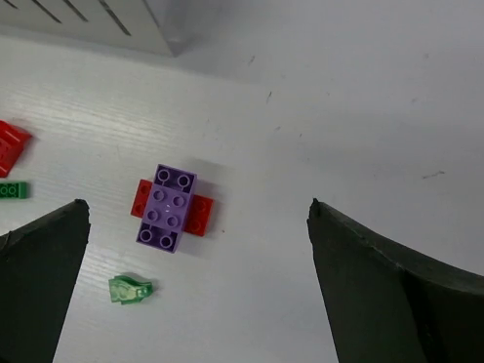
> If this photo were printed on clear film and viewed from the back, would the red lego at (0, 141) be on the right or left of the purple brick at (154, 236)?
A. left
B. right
B
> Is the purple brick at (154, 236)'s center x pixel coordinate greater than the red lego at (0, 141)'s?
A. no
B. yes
B
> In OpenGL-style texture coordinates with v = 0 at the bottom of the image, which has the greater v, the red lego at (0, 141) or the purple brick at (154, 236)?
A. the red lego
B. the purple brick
A
